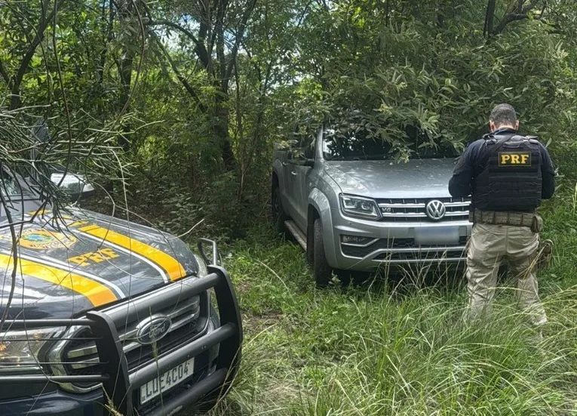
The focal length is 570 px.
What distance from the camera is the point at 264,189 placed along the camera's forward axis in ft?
25.0

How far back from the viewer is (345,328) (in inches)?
157

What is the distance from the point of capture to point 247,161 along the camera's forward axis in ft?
23.2

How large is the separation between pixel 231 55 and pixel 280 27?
71 cm

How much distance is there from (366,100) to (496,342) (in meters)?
2.85

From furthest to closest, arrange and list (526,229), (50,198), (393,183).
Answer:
1. (393,183)
2. (526,229)
3. (50,198)

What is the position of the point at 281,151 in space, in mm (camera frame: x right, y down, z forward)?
(-81, -678, 6855)

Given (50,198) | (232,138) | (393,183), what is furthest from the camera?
(232,138)

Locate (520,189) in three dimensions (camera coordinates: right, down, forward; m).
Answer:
(1.59, -0.13, 3.93)

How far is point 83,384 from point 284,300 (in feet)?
8.32

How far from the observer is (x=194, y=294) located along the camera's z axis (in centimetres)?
281

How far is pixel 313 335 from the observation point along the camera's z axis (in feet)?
13.3

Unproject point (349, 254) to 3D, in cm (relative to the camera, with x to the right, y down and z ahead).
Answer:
(50, 38, 468)

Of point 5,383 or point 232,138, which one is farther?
point 232,138

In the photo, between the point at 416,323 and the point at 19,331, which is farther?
the point at 416,323

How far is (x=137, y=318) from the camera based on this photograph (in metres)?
2.49

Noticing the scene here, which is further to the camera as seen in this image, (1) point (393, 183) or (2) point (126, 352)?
(1) point (393, 183)

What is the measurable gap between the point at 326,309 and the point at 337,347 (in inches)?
22.0

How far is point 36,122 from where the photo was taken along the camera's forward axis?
219 centimetres

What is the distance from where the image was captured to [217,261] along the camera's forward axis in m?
3.22

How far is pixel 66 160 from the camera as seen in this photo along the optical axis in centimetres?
193

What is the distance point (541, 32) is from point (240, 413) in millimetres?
4598

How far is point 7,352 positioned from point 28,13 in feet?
4.52
